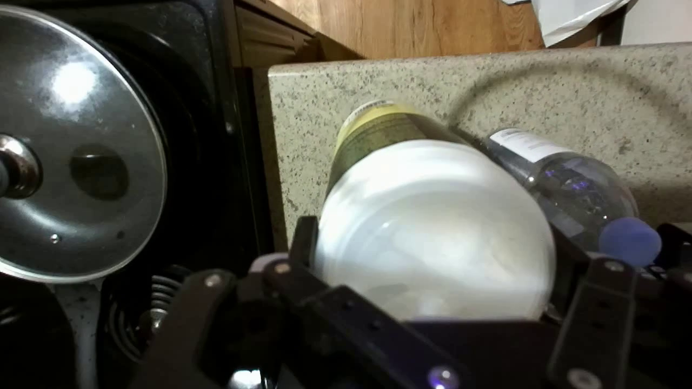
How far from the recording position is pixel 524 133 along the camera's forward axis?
42.2cm

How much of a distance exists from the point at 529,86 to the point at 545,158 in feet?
0.54

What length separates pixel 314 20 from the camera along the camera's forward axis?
4.043 feet

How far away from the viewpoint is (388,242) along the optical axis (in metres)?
0.13

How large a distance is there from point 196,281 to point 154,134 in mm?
300

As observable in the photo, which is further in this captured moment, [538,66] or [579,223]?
[538,66]

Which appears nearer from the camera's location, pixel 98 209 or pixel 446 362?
pixel 446 362

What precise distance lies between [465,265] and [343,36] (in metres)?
1.23

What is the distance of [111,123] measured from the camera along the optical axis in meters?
0.40

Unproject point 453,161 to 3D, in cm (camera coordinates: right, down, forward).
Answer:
(3.5, -1.1, 13.2)

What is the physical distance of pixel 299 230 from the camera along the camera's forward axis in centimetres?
14.2

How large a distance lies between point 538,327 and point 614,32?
1390 millimetres

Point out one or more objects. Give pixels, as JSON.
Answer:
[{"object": "water bottle", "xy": [573, 178]}]

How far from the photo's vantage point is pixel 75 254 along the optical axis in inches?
17.14

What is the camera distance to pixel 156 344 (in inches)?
3.37

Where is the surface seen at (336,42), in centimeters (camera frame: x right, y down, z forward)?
(-3.8, -48.2, 125.1)

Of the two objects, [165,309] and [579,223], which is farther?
[165,309]

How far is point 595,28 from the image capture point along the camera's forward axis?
1205 millimetres
